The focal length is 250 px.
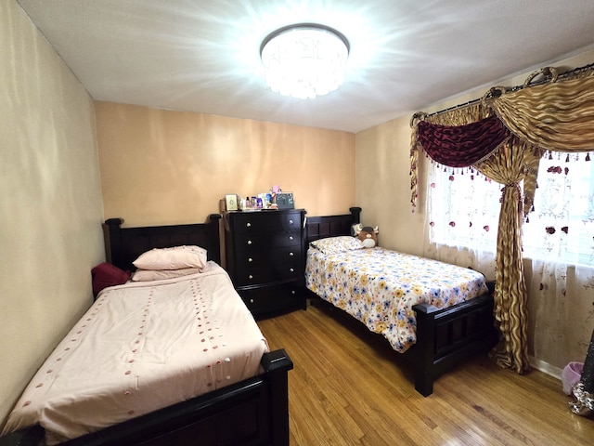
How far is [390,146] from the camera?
10.4 ft

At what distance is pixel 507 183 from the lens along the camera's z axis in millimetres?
1984

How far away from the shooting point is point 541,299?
1954 mm

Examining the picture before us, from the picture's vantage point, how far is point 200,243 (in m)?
2.80

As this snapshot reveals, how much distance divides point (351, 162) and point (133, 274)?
3092 millimetres

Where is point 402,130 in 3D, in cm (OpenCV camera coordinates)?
(127, -111, 301)

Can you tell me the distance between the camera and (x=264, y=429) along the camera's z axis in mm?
1184

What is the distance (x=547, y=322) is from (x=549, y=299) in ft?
0.62

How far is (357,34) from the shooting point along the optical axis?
149 cm

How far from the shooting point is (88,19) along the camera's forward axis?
1.32 m

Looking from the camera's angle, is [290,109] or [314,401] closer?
[314,401]

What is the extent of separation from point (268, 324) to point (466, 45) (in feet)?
9.55

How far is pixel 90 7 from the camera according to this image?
48.6 inches

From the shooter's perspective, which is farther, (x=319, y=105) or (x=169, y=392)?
(x=319, y=105)

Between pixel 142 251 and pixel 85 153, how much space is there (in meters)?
1.00

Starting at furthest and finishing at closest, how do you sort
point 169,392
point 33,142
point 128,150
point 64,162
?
1. point 128,150
2. point 64,162
3. point 33,142
4. point 169,392

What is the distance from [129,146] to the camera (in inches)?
98.3

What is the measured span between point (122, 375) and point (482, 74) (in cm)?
301

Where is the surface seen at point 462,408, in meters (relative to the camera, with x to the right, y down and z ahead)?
(1.08, 1.21, 1.62)

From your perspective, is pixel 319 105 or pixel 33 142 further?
pixel 319 105

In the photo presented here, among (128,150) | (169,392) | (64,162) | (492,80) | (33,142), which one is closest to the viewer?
(169,392)

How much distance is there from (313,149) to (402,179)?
4.08ft

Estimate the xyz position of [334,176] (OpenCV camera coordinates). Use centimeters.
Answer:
(55, -69, 365)
